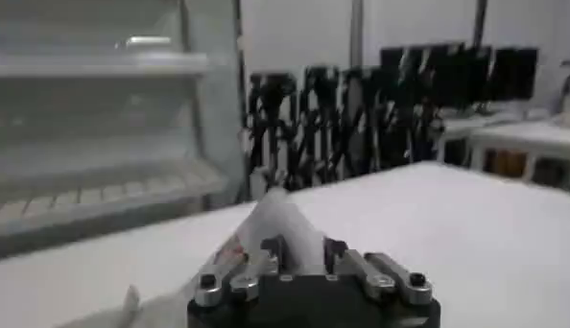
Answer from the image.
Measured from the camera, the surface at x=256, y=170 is 54 in away.
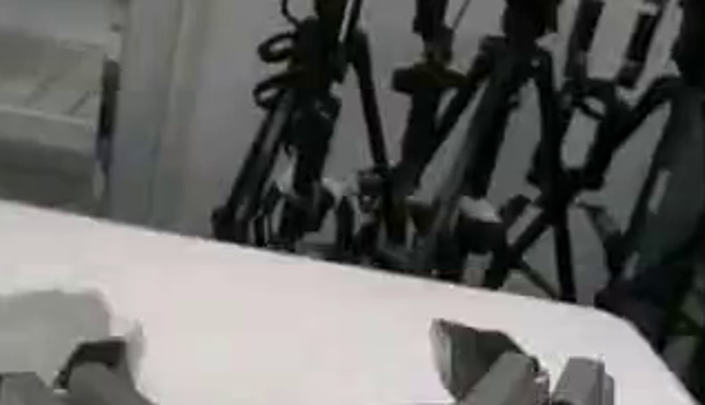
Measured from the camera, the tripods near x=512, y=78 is 41 in away.
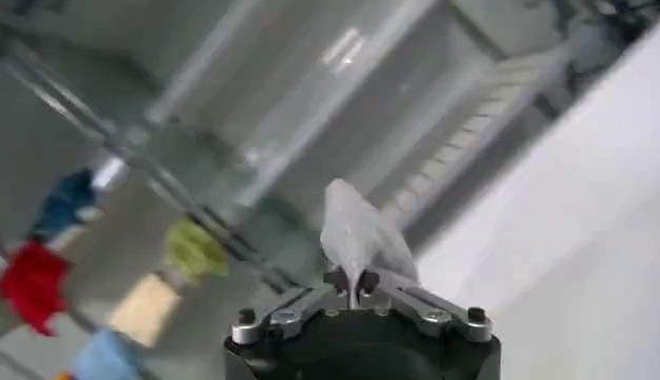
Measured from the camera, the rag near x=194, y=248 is 39 in away.
